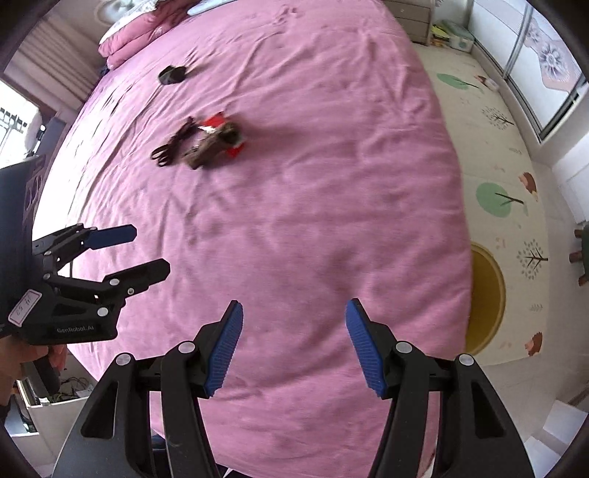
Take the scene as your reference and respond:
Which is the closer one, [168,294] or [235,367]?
[235,367]

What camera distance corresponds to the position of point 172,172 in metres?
0.339

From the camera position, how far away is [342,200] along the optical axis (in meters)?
0.257

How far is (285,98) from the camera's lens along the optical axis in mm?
312

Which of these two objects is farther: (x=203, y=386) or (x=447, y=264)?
(x=447, y=264)

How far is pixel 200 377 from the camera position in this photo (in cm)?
6.6

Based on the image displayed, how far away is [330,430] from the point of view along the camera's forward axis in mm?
194

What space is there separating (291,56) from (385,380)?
51.2 cm

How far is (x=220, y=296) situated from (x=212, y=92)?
39.9cm

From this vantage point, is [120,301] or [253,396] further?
[253,396]

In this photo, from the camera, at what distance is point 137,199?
35.0 centimetres

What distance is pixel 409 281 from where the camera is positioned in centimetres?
22.4

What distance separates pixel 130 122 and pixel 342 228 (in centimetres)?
62.9

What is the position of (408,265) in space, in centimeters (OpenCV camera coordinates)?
(12.8, 2.1, 22.8)

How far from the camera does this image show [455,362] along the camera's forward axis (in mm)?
63

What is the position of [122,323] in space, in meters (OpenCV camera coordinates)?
(-0.308, 0.138, 0.305)

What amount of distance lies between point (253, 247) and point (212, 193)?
10.7 centimetres

